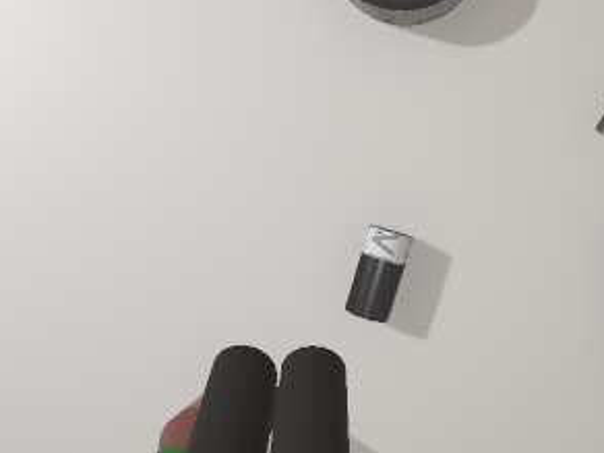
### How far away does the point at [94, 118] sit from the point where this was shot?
362 millimeters.

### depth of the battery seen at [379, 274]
294 millimeters.

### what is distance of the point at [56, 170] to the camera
372 millimeters.

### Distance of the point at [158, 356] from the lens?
357 millimeters.

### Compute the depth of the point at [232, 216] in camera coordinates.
340 millimeters.

